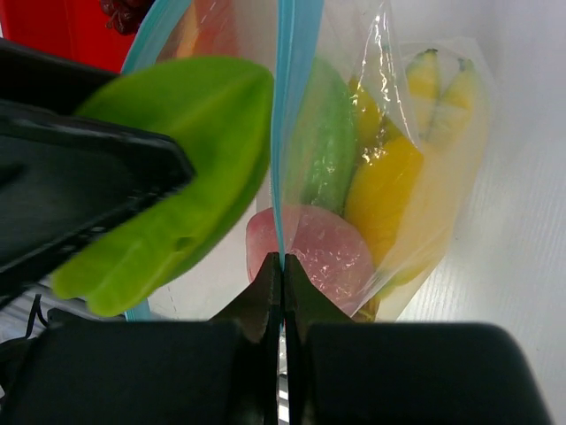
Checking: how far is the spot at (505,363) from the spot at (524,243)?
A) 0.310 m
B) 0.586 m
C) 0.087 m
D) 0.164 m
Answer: A
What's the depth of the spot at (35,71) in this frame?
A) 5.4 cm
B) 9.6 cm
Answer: B
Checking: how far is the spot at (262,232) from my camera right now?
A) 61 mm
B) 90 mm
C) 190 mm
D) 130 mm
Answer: C
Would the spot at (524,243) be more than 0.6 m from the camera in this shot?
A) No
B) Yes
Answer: A
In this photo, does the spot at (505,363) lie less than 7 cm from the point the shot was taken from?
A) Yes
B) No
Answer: A
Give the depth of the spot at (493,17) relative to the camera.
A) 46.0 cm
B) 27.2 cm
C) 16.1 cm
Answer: B
